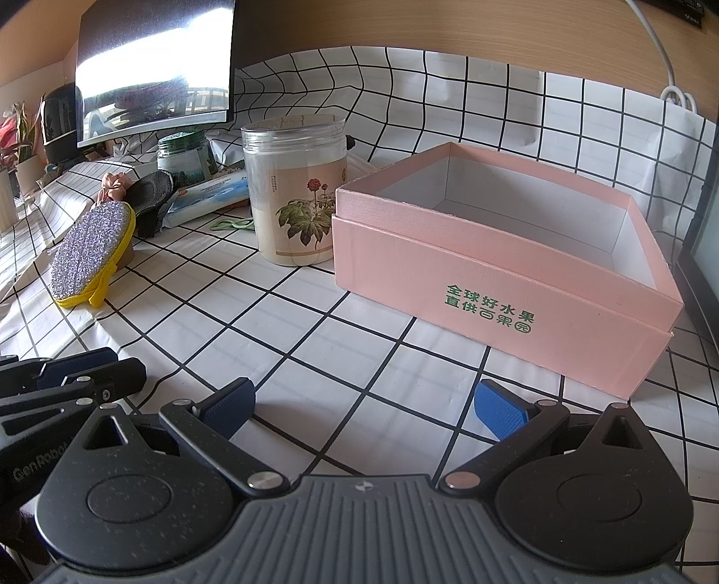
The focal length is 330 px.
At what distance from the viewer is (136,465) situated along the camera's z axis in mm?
51

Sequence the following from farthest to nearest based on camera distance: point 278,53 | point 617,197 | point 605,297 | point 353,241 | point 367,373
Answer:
point 278,53, point 617,197, point 353,241, point 367,373, point 605,297

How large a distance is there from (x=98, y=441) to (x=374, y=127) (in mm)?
403

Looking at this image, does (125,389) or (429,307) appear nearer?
(125,389)

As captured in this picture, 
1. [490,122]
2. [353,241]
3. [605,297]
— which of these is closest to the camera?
[605,297]

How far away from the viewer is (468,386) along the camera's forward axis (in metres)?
0.15

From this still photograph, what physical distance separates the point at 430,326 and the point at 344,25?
0.41 metres

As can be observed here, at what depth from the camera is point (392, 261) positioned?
0.18 metres

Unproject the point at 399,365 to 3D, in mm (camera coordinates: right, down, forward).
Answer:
(20, 32, 163)

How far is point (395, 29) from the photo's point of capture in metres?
0.30

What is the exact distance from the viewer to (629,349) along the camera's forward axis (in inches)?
4.72

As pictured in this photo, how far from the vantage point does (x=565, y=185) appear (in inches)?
9.94

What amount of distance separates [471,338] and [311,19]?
46.3cm

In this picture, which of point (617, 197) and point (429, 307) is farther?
point (617, 197)

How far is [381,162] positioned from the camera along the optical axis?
0.36 metres

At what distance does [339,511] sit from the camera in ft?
0.16

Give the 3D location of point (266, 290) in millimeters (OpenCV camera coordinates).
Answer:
(-61, -7, 212)

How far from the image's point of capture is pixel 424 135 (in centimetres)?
35.0

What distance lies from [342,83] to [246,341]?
359 mm

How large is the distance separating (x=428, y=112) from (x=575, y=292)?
0.29 meters

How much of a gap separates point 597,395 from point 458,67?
0.32 metres

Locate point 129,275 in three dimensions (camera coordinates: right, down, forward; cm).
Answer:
(-19.3, -2.1, 23.0)

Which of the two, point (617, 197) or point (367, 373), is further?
point (617, 197)
